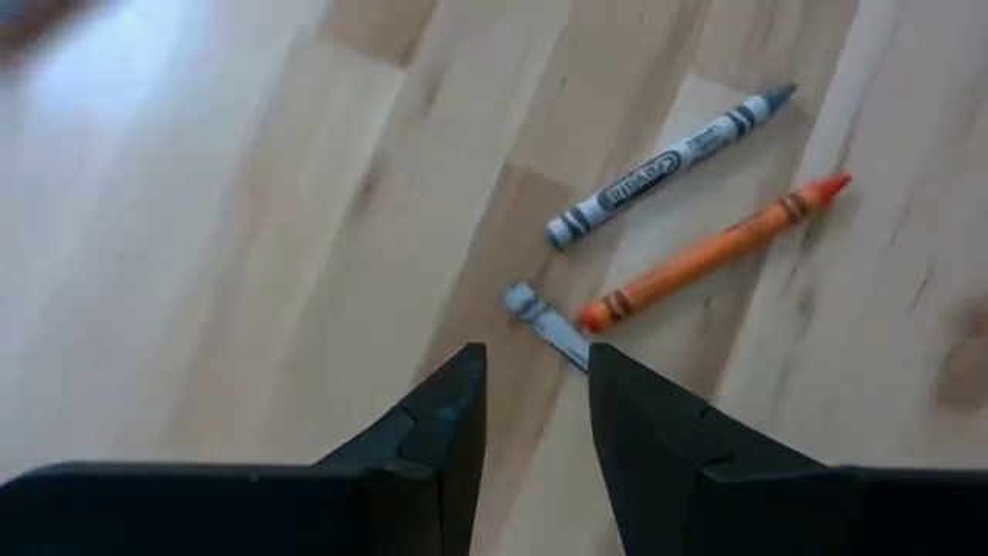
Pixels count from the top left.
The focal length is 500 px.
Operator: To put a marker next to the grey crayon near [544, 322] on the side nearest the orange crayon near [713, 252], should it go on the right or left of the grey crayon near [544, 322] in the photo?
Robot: Right
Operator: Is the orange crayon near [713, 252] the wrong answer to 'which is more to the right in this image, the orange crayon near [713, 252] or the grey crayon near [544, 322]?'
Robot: No
